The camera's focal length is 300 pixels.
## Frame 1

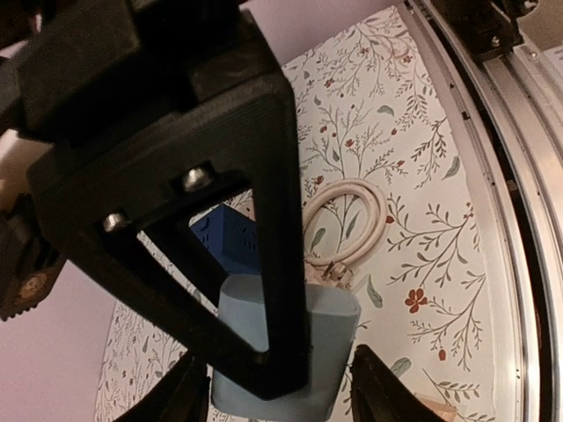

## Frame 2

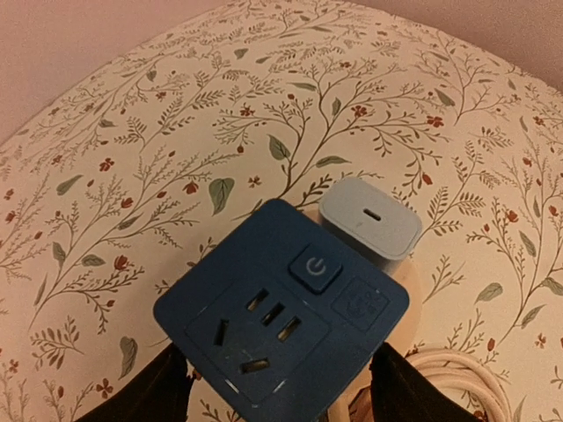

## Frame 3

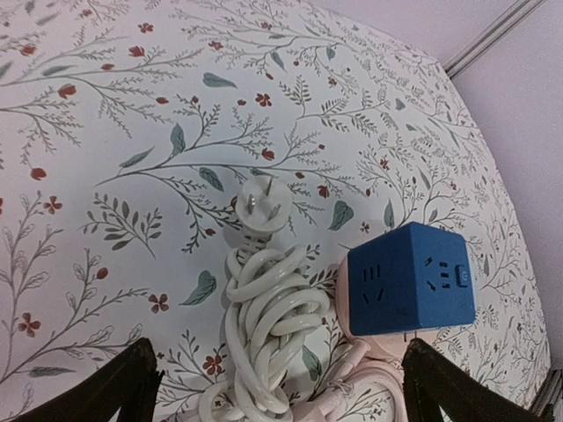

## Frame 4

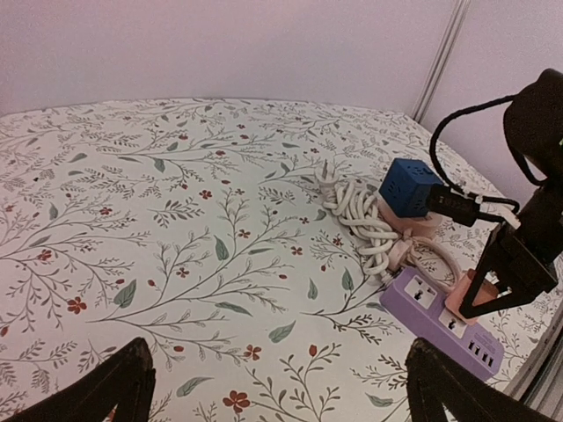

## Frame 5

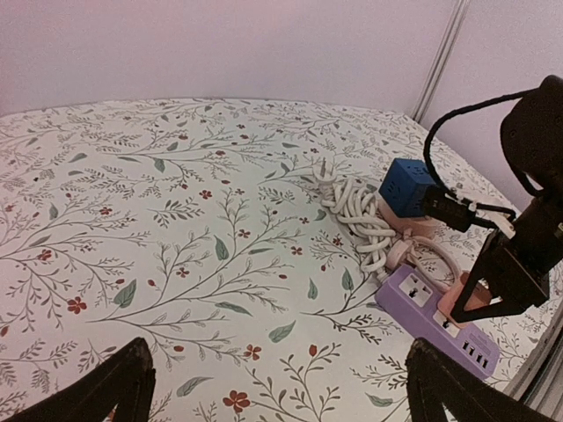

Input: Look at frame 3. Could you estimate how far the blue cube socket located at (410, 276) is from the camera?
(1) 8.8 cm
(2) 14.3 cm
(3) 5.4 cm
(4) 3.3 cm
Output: (2)
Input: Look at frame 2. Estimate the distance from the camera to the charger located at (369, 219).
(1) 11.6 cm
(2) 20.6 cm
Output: (1)
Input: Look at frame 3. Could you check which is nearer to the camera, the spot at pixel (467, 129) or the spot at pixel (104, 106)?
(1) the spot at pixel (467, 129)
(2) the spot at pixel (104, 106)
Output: (2)
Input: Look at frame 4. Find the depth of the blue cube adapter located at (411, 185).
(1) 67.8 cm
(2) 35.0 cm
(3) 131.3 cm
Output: (2)
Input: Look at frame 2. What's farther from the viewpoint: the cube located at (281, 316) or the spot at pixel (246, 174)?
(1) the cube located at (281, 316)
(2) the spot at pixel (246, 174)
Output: (2)
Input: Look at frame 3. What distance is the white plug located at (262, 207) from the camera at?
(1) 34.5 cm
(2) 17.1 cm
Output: (2)
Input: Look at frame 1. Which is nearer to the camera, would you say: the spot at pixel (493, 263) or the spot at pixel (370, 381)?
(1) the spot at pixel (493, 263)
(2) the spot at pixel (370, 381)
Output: (2)
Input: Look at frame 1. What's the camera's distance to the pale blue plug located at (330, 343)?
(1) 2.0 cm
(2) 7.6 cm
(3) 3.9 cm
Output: (2)
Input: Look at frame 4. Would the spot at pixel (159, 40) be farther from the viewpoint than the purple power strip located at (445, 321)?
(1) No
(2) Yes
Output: (2)
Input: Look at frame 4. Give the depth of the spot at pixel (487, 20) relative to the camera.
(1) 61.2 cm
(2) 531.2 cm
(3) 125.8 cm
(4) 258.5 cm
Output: (1)
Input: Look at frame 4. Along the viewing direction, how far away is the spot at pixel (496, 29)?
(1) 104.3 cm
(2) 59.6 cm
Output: (2)
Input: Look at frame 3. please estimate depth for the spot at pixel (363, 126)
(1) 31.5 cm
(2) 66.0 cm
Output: (1)
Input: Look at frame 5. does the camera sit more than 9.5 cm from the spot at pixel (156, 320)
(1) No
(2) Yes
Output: (2)
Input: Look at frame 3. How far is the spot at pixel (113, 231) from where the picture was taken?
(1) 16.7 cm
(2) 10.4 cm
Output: (1)
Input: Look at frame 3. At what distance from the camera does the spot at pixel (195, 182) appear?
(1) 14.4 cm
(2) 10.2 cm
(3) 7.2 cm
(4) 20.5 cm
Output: (4)
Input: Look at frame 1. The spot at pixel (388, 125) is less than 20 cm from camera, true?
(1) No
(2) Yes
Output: (1)
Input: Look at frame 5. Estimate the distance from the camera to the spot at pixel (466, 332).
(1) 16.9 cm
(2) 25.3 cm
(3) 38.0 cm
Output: (2)
